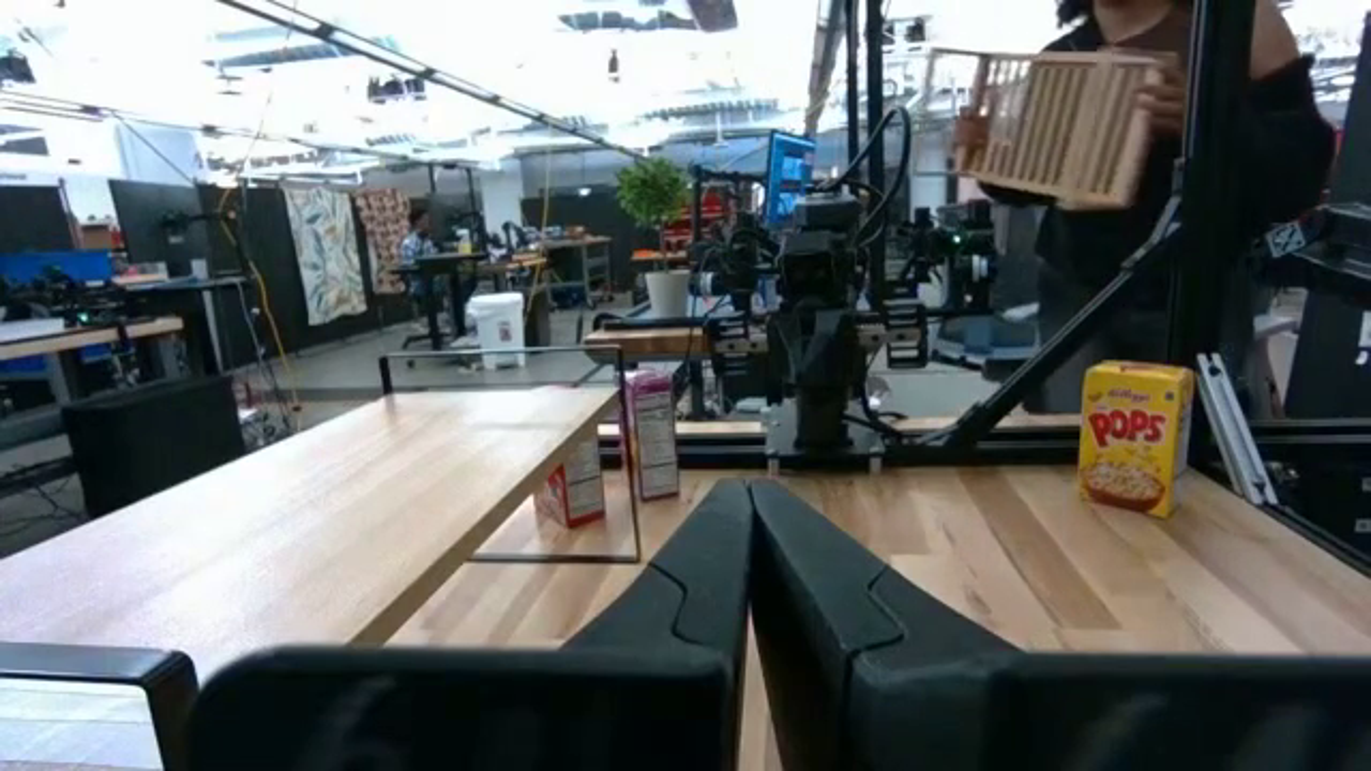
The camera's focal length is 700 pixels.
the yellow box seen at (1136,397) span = 12.8 cm
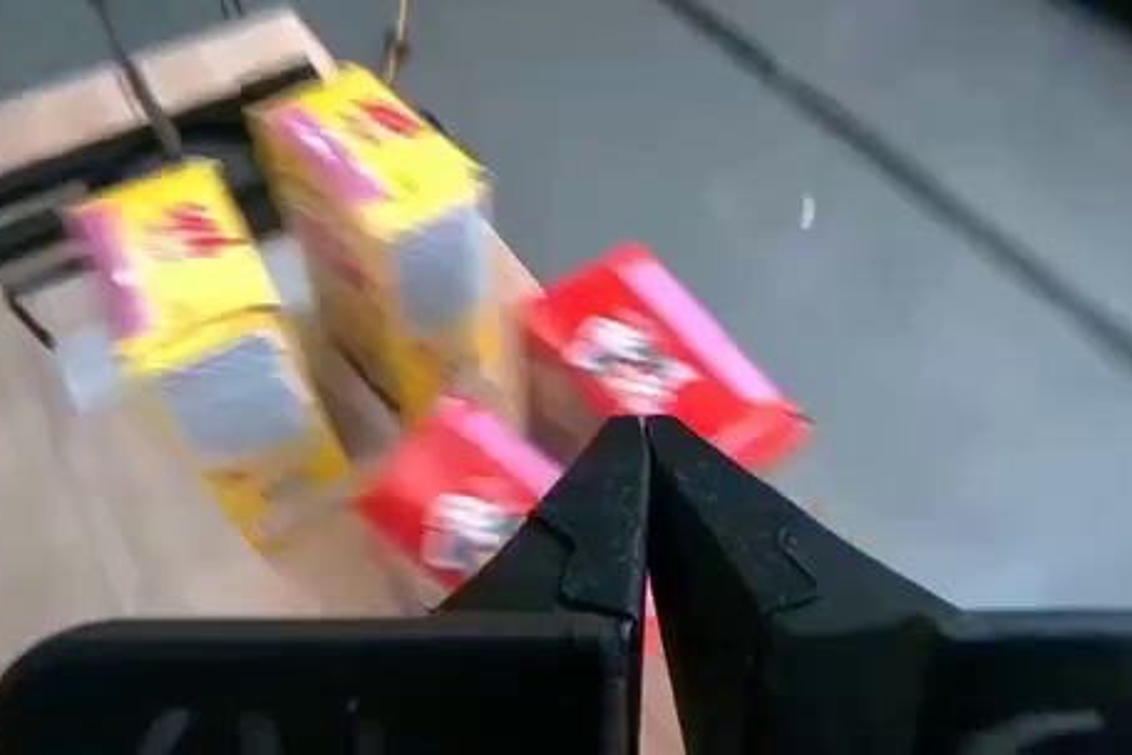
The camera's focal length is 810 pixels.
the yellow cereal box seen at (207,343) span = 12.7 cm
